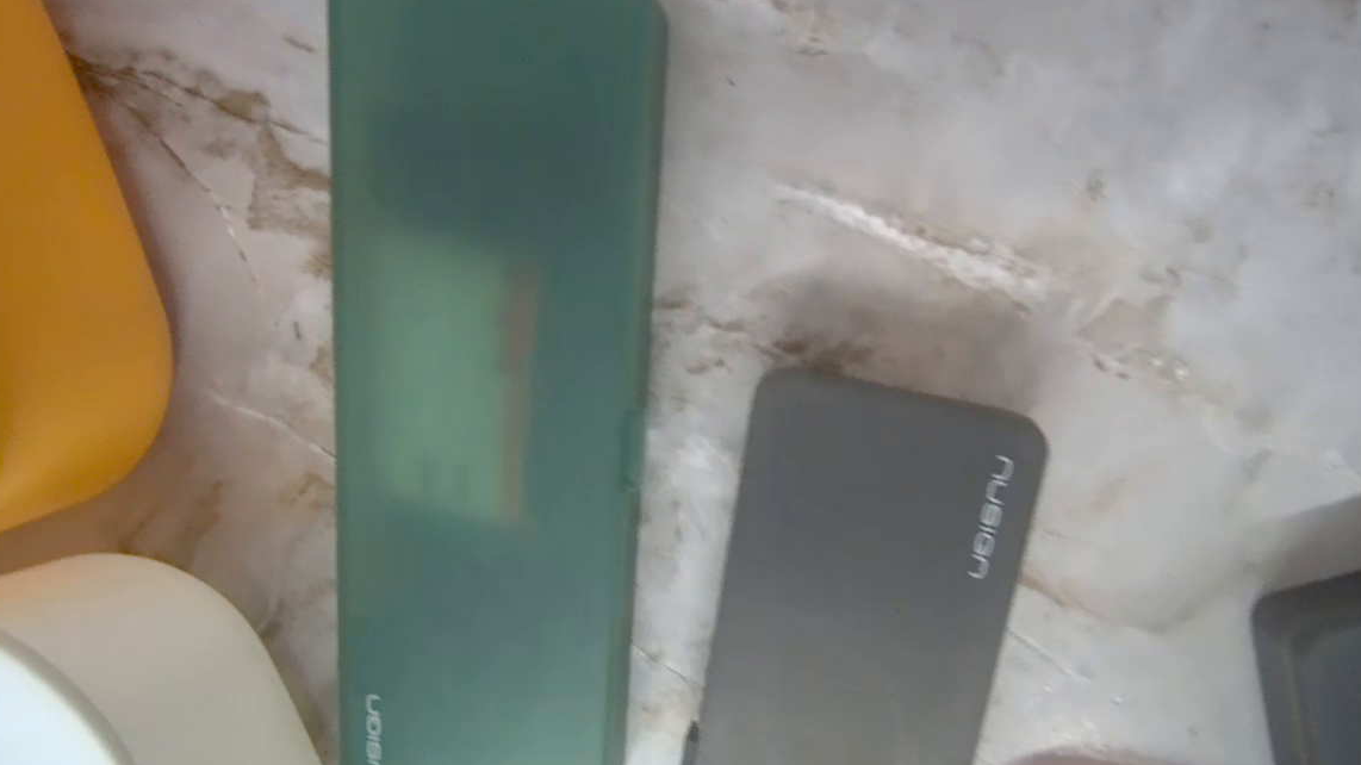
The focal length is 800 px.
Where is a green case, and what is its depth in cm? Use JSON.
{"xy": [498, 49], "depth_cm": 17.2}
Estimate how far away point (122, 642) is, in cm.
17.4
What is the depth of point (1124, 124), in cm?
18.8
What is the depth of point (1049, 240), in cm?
19.5
